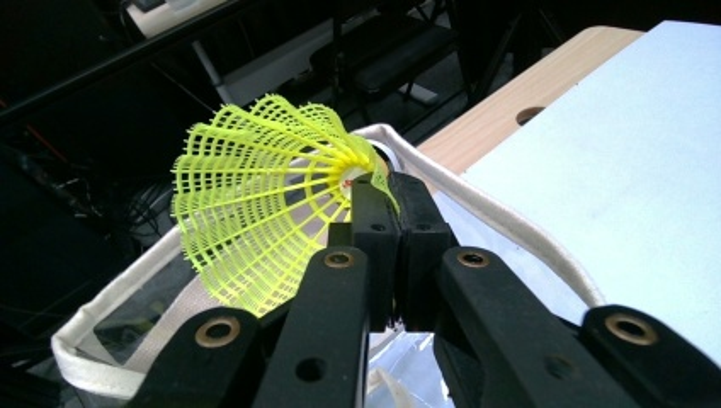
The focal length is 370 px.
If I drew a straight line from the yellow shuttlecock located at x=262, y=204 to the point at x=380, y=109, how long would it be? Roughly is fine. 158 centimetres
